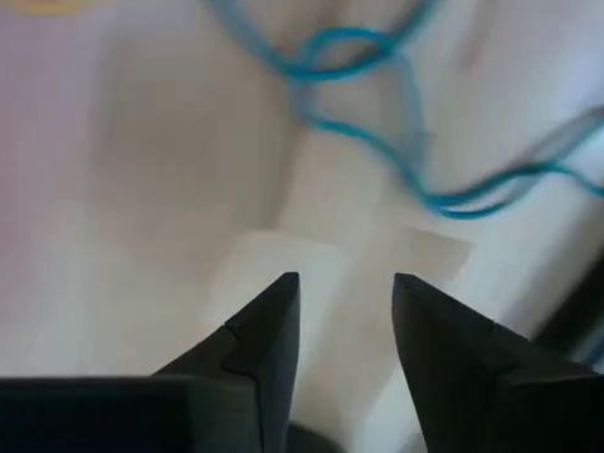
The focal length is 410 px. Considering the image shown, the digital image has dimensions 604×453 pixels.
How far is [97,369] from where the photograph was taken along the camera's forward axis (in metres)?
0.171

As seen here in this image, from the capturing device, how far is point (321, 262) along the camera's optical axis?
0.512 ft

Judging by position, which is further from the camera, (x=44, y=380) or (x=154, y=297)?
(x=154, y=297)

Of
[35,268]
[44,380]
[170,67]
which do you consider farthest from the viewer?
[35,268]

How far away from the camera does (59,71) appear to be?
0.380 feet

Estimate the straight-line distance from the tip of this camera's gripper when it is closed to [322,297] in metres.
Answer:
0.057

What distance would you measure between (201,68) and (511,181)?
11.3cm

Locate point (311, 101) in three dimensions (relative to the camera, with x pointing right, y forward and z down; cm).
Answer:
(0.3, 12.6, -3.9)

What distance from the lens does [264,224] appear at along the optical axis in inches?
5.74

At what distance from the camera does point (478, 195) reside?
0.148 meters

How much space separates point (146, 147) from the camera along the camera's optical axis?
0.422 feet

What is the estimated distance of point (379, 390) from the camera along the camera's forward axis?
0.195 m

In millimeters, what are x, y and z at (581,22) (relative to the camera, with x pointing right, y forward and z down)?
(86, 121, -63)

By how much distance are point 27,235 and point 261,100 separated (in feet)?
0.298

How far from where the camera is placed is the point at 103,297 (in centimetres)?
15.4

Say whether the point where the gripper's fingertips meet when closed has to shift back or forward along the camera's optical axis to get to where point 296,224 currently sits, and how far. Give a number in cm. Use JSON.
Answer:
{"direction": "forward", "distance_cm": 3.8}

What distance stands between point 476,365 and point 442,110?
9.3 cm

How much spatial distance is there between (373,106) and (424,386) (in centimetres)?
8.5

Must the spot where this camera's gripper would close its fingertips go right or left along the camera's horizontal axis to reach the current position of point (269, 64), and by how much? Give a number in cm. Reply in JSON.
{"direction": "left", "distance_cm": 2.4}

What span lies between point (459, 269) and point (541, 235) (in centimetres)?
3.5

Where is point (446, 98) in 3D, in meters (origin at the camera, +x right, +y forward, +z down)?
(0.046, 0.129, -0.041)

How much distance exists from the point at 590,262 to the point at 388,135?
0.109 m

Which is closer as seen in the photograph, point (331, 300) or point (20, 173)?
point (20, 173)

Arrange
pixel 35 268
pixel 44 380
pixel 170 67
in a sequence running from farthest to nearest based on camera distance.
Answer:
1. pixel 35 268
2. pixel 170 67
3. pixel 44 380

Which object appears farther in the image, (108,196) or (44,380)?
(108,196)

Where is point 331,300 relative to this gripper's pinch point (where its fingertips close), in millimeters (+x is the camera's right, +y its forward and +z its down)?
(-3, 57, 12)

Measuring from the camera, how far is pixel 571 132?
139 mm
